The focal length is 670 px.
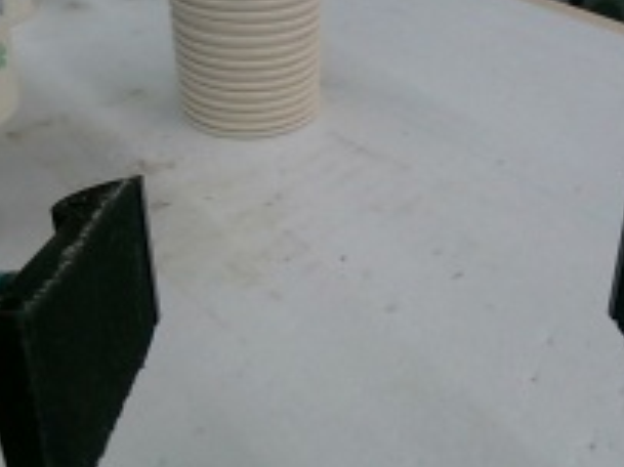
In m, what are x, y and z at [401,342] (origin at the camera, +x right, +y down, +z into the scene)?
(0.031, 0.037, 0.227)

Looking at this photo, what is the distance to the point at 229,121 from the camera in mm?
326

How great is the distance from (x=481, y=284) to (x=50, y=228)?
17.1 centimetres

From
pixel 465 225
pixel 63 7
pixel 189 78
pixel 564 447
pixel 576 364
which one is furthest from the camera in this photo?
pixel 63 7

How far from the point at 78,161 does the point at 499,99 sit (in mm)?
223

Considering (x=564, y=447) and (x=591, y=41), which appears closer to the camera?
(x=564, y=447)

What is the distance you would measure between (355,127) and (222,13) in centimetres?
8.7

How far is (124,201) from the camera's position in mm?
101

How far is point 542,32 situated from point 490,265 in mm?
254

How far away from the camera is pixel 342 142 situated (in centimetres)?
32.9

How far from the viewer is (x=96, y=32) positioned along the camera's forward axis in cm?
43.1

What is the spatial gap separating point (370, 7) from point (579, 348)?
322mm

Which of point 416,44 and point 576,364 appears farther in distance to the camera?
point 416,44

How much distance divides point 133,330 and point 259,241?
16.9 cm

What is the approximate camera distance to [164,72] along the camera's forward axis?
0.386 meters

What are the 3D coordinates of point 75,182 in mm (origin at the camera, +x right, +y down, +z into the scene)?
(-104, -22, 298)

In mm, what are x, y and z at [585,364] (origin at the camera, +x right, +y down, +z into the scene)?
(92, 44, 220)

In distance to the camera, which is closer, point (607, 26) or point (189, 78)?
point (189, 78)

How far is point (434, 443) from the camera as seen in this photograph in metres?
0.195

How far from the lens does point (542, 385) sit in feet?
0.697

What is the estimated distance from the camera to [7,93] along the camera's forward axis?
0.222 metres

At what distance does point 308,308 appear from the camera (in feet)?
0.782

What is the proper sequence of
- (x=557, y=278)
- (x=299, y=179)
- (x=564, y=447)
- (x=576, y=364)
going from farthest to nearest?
(x=299, y=179) → (x=557, y=278) → (x=576, y=364) → (x=564, y=447)
